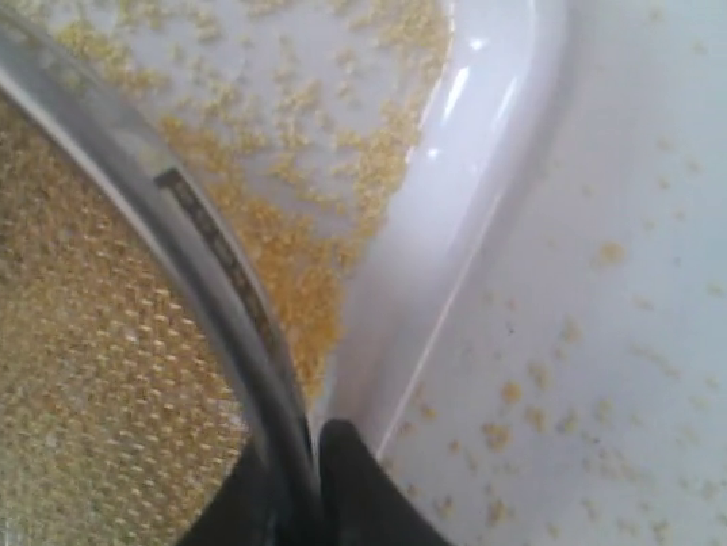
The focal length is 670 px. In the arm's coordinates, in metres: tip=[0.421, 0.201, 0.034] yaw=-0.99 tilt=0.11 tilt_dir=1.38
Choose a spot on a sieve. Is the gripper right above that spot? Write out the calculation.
Sieve: at (75, 365)
Spot straight below the gripper: (300, 485)
Gap right in the image ≈ -0.044 m
Gap up in the image ≈ 0.017 m
Image right, in the arm's axes = (cos(yaw), sin(yaw)) = (cos(-0.99), sin(-0.99)) = (0.549, -0.836)
Image up, in the arm's axes = (-sin(yaw), cos(yaw)) = (0.836, 0.549)
Move = gap right × image right + gap up × image up = -0.044 × (0.549, -0.836) + 0.017 × (0.836, 0.549) = (-0.010, 0.046) m
New position = tip + move = (0.421, 0.201) + (-0.010, 0.046) = (0.411, 0.247) m
Distance to move = √((-0.010)² + 0.046²) = 0.047 m
Lined up (within 0.02 m)? 0.047 ≥ 0.02, so no
